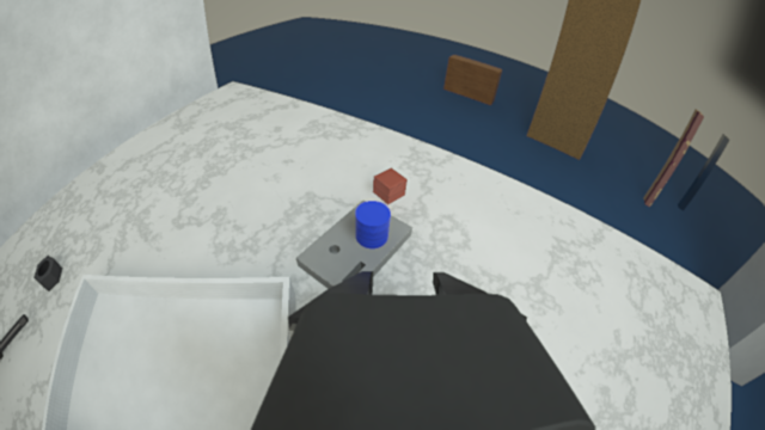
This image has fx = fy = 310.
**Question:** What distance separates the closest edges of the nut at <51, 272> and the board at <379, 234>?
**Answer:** 27cm

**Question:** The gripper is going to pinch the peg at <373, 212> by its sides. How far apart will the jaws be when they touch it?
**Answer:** 3cm

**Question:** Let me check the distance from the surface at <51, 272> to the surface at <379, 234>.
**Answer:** 34cm

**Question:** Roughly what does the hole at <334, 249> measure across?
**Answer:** 1cm

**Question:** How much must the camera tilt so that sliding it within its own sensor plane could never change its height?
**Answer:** 44 deg

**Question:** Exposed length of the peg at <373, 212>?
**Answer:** 3cm

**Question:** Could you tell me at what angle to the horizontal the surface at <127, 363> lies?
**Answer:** 0 deg

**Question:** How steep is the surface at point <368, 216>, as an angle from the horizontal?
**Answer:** 0 deg

